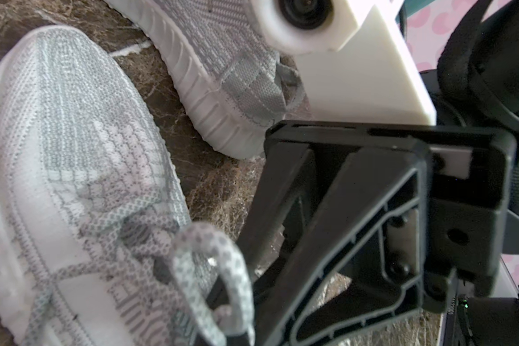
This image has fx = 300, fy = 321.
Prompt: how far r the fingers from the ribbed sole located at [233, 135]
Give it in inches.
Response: That's about 5.1in.

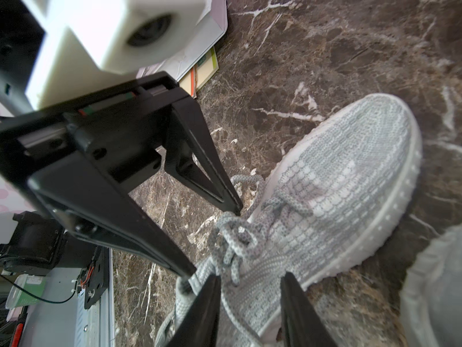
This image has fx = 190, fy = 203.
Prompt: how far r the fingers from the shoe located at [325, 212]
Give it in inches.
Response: That's about 2.2in.

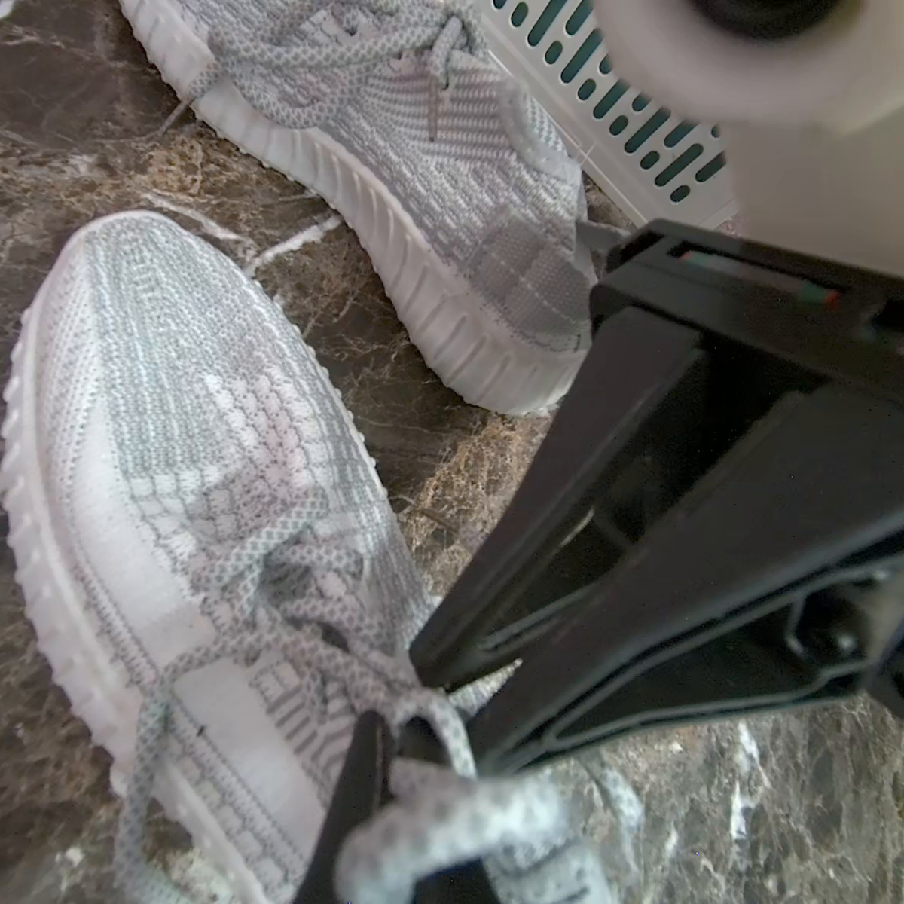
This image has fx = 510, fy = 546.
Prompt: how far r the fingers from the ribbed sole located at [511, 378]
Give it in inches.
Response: That's about 4.9in.

